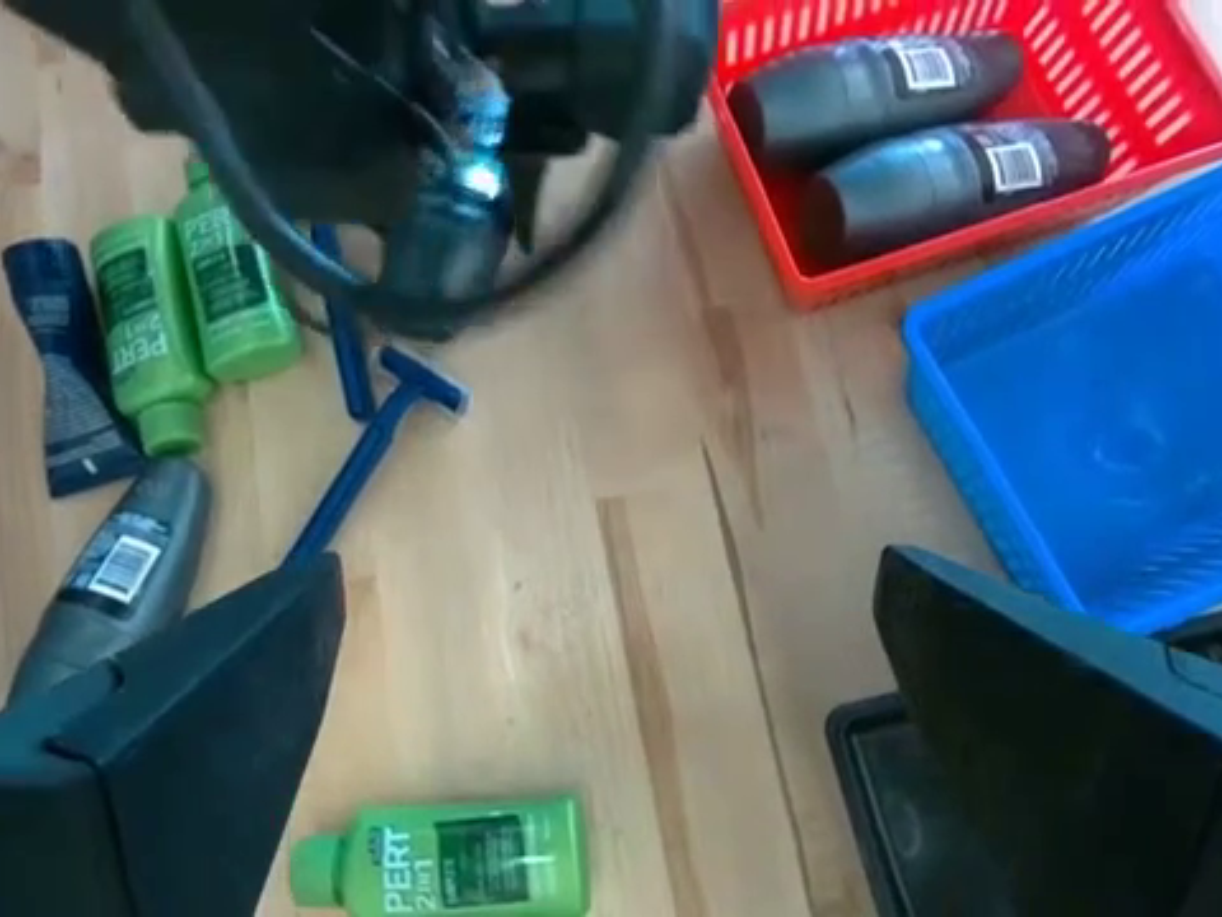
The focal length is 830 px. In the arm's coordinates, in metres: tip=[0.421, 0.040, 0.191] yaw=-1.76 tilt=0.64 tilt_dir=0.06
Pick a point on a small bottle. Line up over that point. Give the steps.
Small bottle: pixel (846, 92)
Going straight down, the gripper lands at: (679, 650)
Offset right in the picture ~ 0.067 m
Offset up in the picture ~ 0.192 m
Picture right, in the arm's axes = (cos(yaw), sin(yaw)) = (cos(-1.76), sin(-1.76)) = (-0.188, -0.982)
Picture up, in the arm's axes = (-sin(yaw), cos(yaw)) = (0.982, -0.188)
Move = offset right * picture right + offset up * picture up = 0.067 * (-0.188, -0.982) + 0.192 * (0.982, -0.188) = (0.176, -0.102) m
New position = tip + move = (0.421, 0.040) + (0.176, -0.102) = (0.597, -0.062) m
Length of the move = sqrt(0.176**2 + (-0.102)**2) = 0.203 m
Lined up to begin with (within 0.02 m)? 0.203 >= 0.02, so no
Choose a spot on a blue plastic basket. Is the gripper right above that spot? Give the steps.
Blue plastic basket: pixel (1141, 380)
Going straight down, the gripper lands at: (679, 650)
Offset right in the picture ~ 0.169 m
Offset up in the picture ~ 0.095 m
Picture right, in the arm's axes = (cos(yaw), sin(yaw)) = (cos(-1.76), sin(-1.76)) = (-0.188, -0.982)
Picture up, in the arm's axes = (-sin(yaw), cos(yaw)) = (0.982, -0.188)
Move = offset right * picture right + offset up * picture up = 0.169 * (-0.188, -0.982) + 0.095 * (0.982, -0.188) = (0.062, -0.184) m
New position = tip + move = (0.421, 0.040) + (0.062, -0.184) = (0.483, -0.144) m
Length of the move = sqrt(0.062**2 + (-0.184)**2) = 0.194 m
Lined up (within 0.02 m)? 0.194 >= 0.02, so no
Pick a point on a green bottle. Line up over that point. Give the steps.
Green bottle: pixel (490, 857)
Going straight down, the gripper lands at: (679, 650)
Offset right in the picture ~ -0.062 m
Offset up in the picture ~ -0.066 m
Picture right, in the arm's axes = (cos(yaw), sin(yaw)) = (cos(-1.76), sin(-1.76)) = (-0.188, -0.982)
Picture up, in the arm's axes = (-sin(yaw), cos(yaw)) = (0.982, -0.188)
Move = offset right * picture right + offset up * picture up = -0.062 * (-0.188, -0.982) + (-0.066) * (0.982, -0.188) = (-0.053, 0.073) m
New position = tip + move = (0.421, 0.040) + (-0.053, 0.073) = (0.368, 0.113) m
Length of the move = sqrt((-0.053)**2 + 0.073**2) = 0.090 m
Lined up to begin with (within 0.02 m)? 0.090 >= 0.02, so no
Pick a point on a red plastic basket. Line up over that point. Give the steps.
Red plastic basket: pixel (1123, 75)
Going straight down, the gripper lands at: (679, 650)
Offset right in the picture ~ 0.170 m
Offset up in the picture ~ 0.205 m
Picture right, in the arm's axes = (cos(yaw), sin(yaw)) = (cos(-1.76), sin(-1.76)) = (-0.188, -0.982)
Picture up, in the arm's axes = (-sin(yaw), cos(yaw)) = (0.982, -0.188)
Move = offset right * picture right + offset up * picture up = 0.170 * (-0.188, -0.982) + 0.205 * (0.982, -0.188) = (0.169, -0.205) m
New position = tip + move = (0.421, 0.040) + (0.169, -0.205) = (0.590, -0.165) m
Length of the move = sqrt(0.169**2 + (-0.205)**2) = 0.266 m
Lined up to begin with (within 0.02 m)? 0.266 >= 0.02, so no
